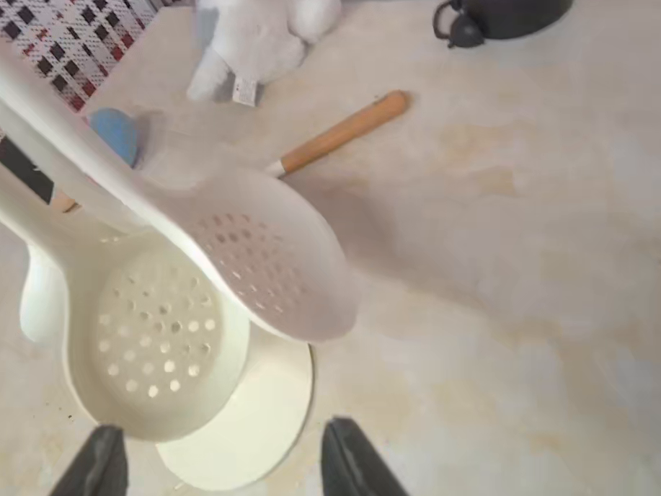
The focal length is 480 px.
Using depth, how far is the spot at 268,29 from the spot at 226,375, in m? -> around 0.363 m
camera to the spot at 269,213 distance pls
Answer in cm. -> around 27.5 cm
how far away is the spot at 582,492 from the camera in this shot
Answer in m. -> around 0.303 m
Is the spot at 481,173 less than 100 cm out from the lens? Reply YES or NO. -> YES
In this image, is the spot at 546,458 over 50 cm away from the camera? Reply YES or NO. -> NO
